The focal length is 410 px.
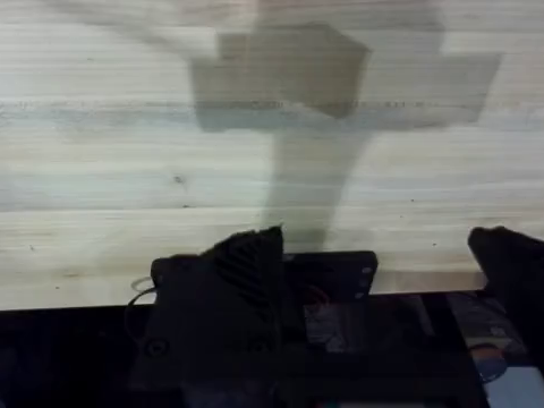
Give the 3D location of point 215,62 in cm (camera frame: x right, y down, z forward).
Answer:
(-3.2, -8.2, 24.1)

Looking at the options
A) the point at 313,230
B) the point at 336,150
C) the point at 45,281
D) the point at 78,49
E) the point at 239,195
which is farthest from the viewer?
the point at 45,281

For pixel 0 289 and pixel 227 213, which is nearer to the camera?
pixel 227 213

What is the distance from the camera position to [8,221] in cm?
32.1

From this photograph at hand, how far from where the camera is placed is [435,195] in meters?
0.326

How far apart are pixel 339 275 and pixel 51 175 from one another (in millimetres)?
249

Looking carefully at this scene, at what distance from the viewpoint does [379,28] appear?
23.2cm

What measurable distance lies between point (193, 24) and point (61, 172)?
0.470 ft

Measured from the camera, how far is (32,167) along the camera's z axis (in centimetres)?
28.6

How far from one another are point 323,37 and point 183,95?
0.090 metres

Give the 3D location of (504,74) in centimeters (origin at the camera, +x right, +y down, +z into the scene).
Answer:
(14.6, -8.1, 25.5)

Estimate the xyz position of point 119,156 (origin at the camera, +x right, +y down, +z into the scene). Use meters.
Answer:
(-0.103, -0.032, 0.284)

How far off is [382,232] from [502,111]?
0.133m

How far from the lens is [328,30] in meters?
0.231

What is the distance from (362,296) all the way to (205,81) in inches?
10.24

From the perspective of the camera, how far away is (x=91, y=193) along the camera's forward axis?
0.305 meters

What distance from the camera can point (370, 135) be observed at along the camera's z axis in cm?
28.2

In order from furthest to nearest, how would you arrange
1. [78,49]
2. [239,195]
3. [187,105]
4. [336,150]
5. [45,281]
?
[45,281], [239,195], [336,150], [187,105], [78,49]

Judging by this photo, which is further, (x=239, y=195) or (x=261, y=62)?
(x=239, y=195)

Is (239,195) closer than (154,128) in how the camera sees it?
No

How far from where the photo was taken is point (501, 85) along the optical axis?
10.26 inches

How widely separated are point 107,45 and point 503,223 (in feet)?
1.098

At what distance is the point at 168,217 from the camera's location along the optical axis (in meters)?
0.326
